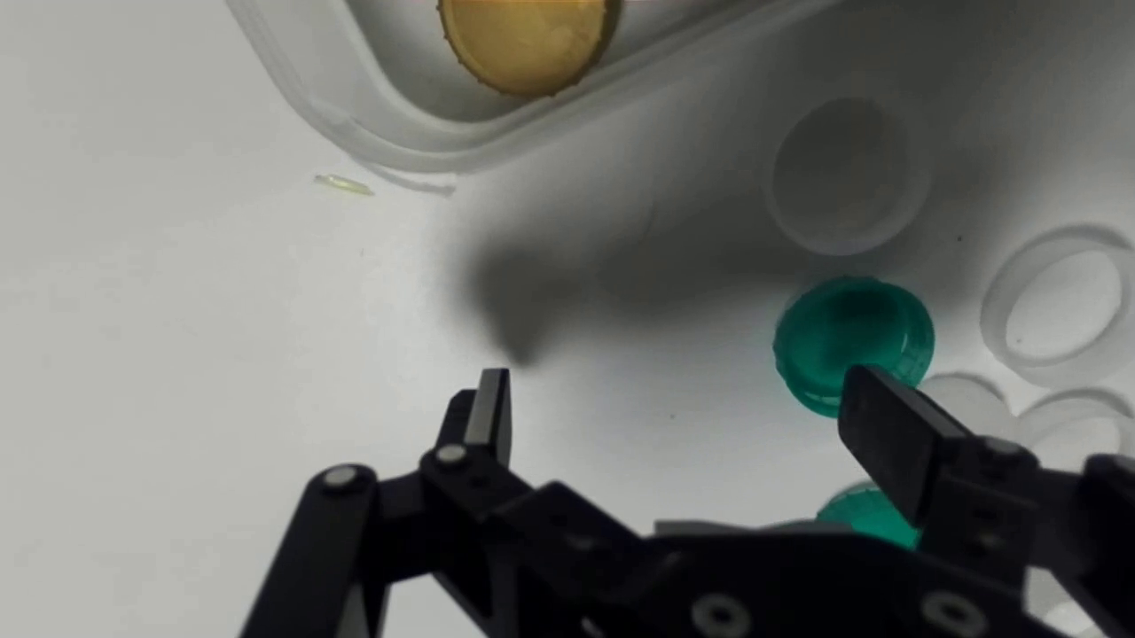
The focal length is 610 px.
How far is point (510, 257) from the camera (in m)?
0.166
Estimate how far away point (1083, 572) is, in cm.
10.5
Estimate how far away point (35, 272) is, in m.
0.168
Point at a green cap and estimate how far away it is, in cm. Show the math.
Position in the image: (833, 329)
Endpoints: (776, 369), (926, 311)
Span in pixels = sqrt((926 - 776)^2 + (369 - 311)^2) = 161 px
Physical span ≈ 4.3 cm
Depth = focal length * physical span / span in pixels = 610 * 4.3 / 161 = 16.3 cm
